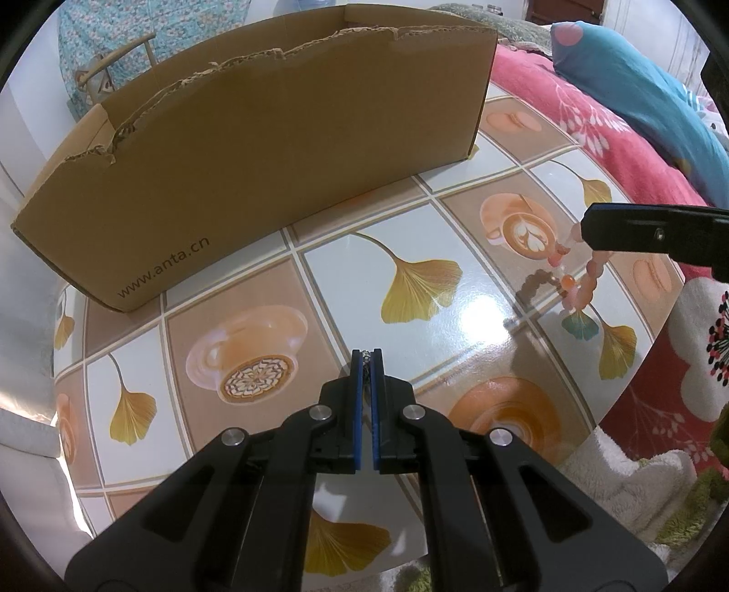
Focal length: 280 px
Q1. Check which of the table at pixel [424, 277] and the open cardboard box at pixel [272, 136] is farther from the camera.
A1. The more distant is the table.

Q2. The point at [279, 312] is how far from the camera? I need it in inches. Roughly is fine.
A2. About 6 in.

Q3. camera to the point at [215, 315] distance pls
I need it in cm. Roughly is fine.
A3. Its depth is about 14 cm.

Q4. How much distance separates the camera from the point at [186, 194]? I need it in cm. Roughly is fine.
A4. The depth is 11 cm.

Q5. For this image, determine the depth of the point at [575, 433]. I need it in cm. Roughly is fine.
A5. I'd estimate 10 cm.

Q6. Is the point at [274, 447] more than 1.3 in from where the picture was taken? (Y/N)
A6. Y

